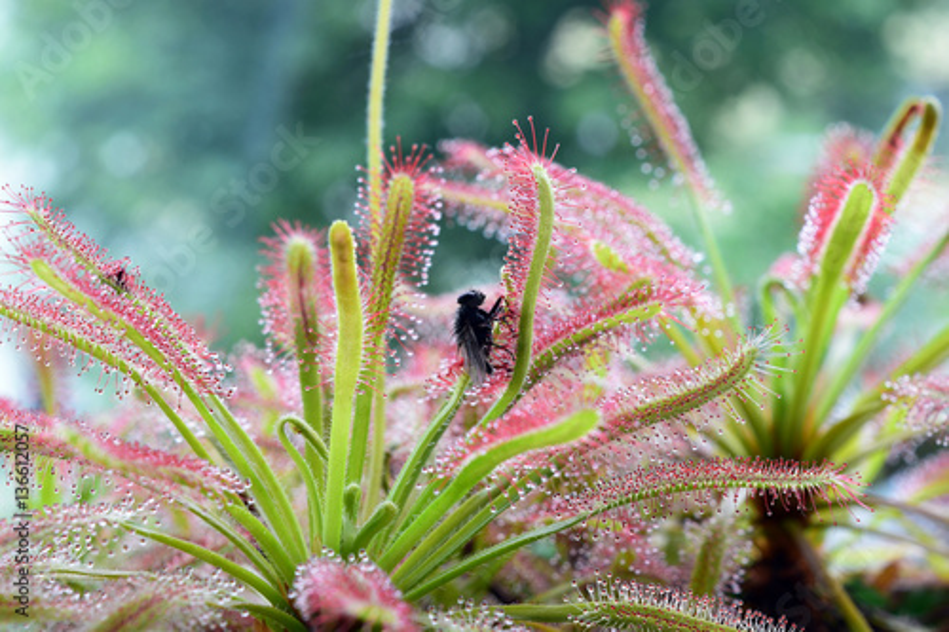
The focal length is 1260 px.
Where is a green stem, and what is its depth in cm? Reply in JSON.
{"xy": [342, 374], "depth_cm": 9.8}
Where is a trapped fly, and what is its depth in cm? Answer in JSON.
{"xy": [475, 334], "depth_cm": 10.1}
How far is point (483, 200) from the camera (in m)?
0.125
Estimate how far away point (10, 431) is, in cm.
9.4
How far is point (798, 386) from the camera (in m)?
0.131
